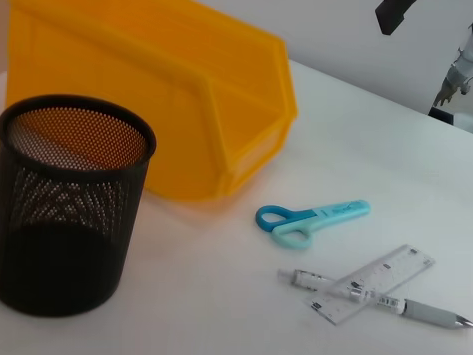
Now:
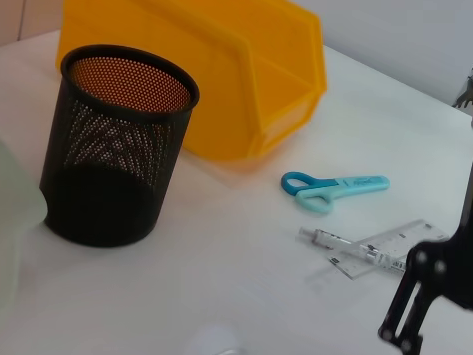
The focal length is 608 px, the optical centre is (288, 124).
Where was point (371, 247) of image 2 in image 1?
[355, 284]
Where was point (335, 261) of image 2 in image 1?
[317, 306]
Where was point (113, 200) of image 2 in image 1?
[69, 266]
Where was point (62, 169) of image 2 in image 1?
[9, 237]
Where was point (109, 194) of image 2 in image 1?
[64, 260]
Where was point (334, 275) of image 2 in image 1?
[318, 320]
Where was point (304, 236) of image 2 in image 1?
[283, 278]
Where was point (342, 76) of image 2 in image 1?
[313, 94]
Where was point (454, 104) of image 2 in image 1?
[431, 108]
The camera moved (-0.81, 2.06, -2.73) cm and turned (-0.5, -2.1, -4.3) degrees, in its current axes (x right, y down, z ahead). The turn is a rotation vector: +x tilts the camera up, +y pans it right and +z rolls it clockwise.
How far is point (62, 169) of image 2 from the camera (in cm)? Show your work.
Match in image 1: (9, 237)
Lens distortion: small
With the camera's turn undone = (9, 237) rotated by (0.5, 2.1, 4.3) degrees = (29, 210)
Shift in y = 210 − 169 = 41 px
Pixels from centre = 210 − 124 = 86 px
Depth = (focal length × move down − pixels from centre × move ahead) ÷ shift = (608 × 2.06 − 86 × (-2.73)) ÷ 41 = (1252.48 − (-234.78)) ÷ 41 = 1487.26 ÷ 41 = 36.3 cm
